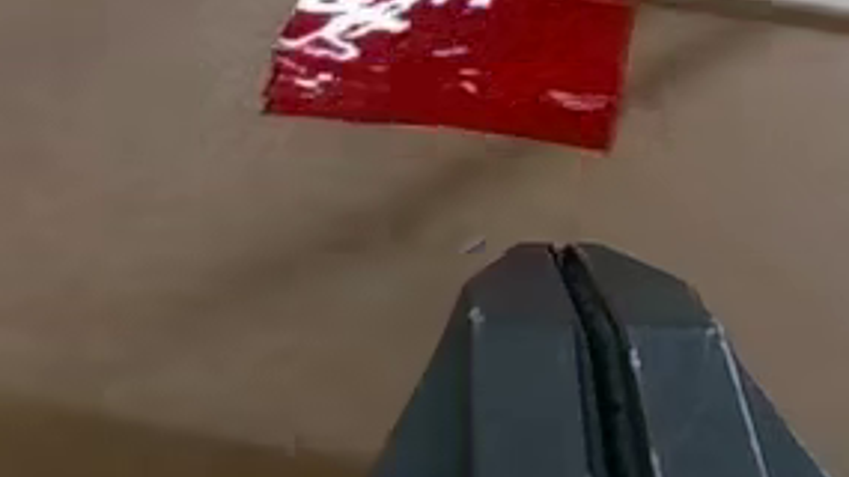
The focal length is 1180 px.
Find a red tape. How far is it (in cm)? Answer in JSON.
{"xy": [403, 34], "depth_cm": 16.8}
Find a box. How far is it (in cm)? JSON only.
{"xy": [40, 362], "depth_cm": 11.8}
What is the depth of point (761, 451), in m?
0.07
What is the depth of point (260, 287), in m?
0.13
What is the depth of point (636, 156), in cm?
15.1
